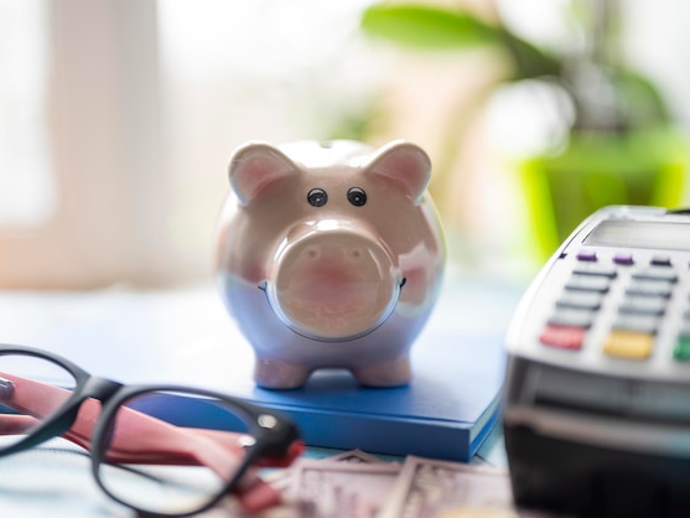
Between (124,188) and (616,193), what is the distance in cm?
48

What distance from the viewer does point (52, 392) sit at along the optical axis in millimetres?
515

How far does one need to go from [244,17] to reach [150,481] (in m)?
0.63

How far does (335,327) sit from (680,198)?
51 centimetres

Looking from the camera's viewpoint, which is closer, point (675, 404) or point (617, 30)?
point (675, 404)

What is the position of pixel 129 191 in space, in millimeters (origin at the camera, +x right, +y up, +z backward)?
(-217, 68, -944)

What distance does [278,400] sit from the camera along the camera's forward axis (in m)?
0.52

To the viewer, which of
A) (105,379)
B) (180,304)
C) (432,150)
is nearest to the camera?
(105,379)

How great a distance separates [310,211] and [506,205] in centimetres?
60

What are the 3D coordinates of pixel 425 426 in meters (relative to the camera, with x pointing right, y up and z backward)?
(0.04, -0.09, -0.48)

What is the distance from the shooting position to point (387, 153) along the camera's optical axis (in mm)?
510

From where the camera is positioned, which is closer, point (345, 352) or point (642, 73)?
point (345, 352)

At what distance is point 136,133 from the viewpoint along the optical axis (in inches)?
36.9

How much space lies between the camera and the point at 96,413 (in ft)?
1.64

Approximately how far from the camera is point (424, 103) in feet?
3.42

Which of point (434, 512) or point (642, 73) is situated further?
point (642, 73)

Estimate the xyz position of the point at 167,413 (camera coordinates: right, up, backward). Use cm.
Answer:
(-10, -9, -52)

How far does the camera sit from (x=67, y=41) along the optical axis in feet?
2.94

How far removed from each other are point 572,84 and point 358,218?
20.2 inches

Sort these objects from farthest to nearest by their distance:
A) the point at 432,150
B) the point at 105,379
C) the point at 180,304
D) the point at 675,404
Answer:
the point at 432,150
the point at 180,304
the point at 105,379
the point at 675,404

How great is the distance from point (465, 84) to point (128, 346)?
0.54 m

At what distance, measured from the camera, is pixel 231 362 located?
1.94 ft

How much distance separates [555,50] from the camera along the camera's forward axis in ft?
3.12
